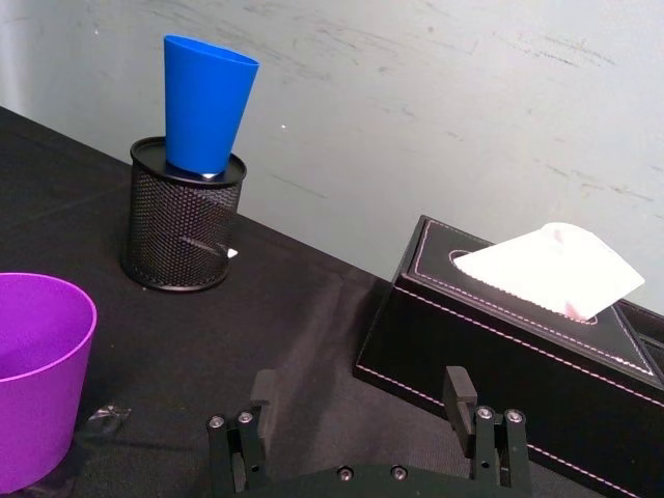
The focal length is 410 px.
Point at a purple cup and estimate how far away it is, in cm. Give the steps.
Location: (47, 313)
Edge pixels: (48, 276), (48, 472)
Span in pixels = 472 − 276 = 196 px
Physical span ≈ 9.1 cm
Distance = focal length × physical span / span in pixels = 410 × 9.1 / 196 = 19.0 cm
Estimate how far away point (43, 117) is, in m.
0.881
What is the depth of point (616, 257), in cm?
27.9
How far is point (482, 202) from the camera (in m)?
0.629
